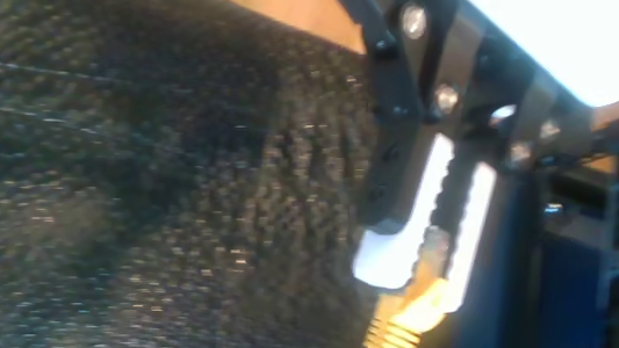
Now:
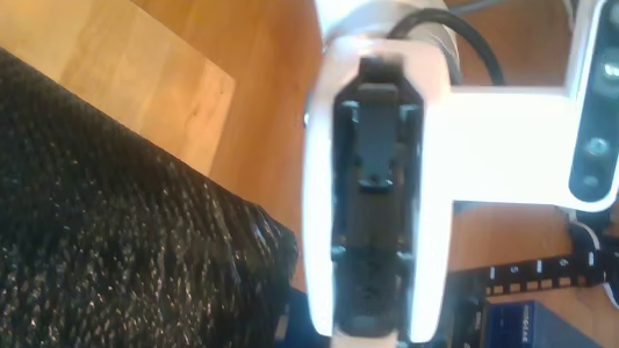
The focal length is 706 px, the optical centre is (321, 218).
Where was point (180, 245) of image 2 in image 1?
[351, 128]
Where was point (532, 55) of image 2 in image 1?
out of view
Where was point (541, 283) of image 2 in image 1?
out of view
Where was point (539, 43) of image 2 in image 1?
out of view
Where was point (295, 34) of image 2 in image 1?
out of view
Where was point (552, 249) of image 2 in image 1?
out of view
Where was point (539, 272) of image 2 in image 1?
out of view
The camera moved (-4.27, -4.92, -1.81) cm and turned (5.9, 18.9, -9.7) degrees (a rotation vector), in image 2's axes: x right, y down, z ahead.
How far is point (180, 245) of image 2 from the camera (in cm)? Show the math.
In image 1: (351, 128)
Lens distortion: small
Corrected for the turn = (351, 128) rotated by (-5.9, -18.9, 9.7) degrees = (123, 186)
Parallax in y = 186 - 245 = -59 px
Pixels from centre = 186 - 218 = -32 px
Depth = (focal length * move down - pixels from centre * move ahead) / parallax = (706 * (-4.92) - (-32) * (-1.81)) / (-59) = (-3473.52 - 57.92) / (-59) = -3531.44 / (-59) = 59.9 cm
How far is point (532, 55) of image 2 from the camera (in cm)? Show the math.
In image 1: out of view, so can't triangulate
Depth by eye ≈ 276.0 cm
